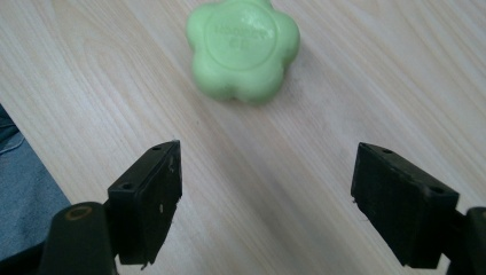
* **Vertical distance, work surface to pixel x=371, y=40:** 0.0cm
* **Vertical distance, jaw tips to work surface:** 4.7cm
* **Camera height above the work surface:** 15.9cm
